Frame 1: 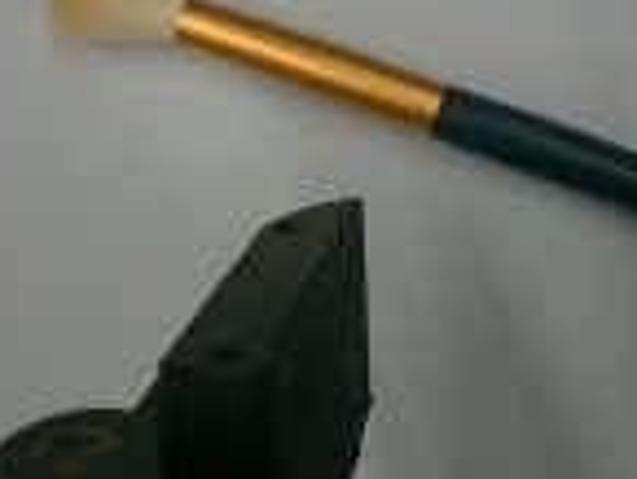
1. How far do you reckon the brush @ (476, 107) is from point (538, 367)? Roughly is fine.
4 centimeters
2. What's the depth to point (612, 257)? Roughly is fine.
13 centimeters
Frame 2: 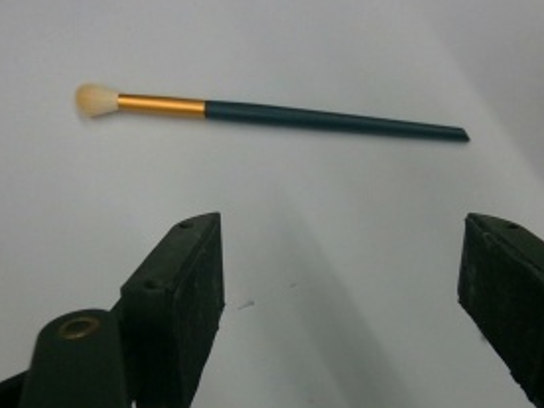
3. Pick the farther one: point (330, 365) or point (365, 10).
Point (365, 10)
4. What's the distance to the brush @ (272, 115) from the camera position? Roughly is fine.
18 centimeters
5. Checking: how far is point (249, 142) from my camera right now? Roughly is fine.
18 centimeters
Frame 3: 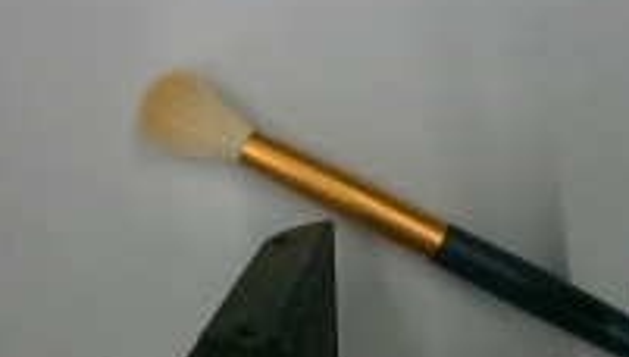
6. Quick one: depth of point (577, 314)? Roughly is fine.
11 centimeters
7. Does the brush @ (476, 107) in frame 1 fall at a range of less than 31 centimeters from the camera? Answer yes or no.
Yes
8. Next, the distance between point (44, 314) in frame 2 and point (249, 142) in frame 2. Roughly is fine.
10 centimeters
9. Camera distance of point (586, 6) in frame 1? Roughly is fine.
13 centimeters
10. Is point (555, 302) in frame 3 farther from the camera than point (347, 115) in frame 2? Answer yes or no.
No
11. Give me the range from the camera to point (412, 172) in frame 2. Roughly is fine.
17 centimeters
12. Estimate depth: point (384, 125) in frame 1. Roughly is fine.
13 centimeters
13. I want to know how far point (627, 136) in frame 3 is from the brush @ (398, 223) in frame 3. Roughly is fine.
4 centimeters
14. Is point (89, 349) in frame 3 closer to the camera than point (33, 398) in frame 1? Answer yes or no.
Yes
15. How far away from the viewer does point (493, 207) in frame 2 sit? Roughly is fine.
16 centimeters
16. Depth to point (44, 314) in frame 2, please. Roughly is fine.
17 centimeters
